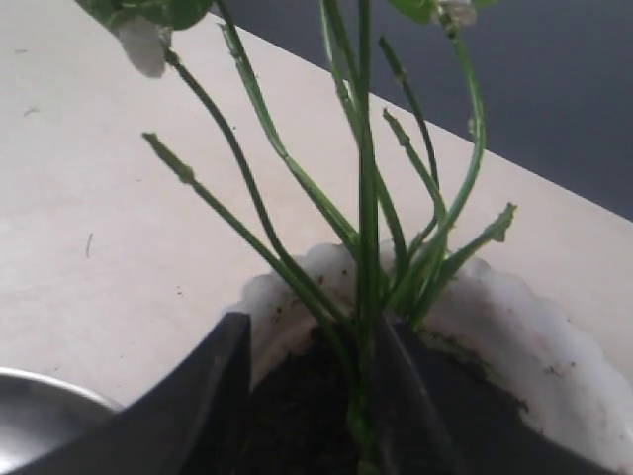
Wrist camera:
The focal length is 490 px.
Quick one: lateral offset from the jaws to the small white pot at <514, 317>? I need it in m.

right: 0.069 m

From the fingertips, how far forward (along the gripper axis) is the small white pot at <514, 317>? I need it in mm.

about 43 mm

